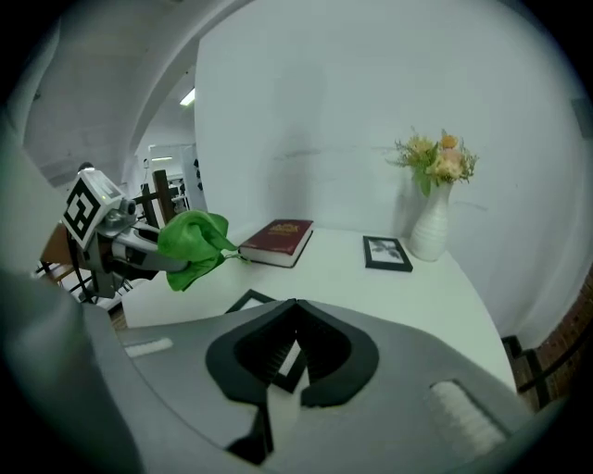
measured depth of point (187, 201) ... 372cm
measured depth of point (276, 106) ... 43cm
point (179, 298) z distance from camera ... 24cm
closer to viewer point (414, 211) vs point (321, 284) ... point (321, 284)
point (286, 180) range from camera ... 53cm
point (304, 121) distance from lens ... 42cm
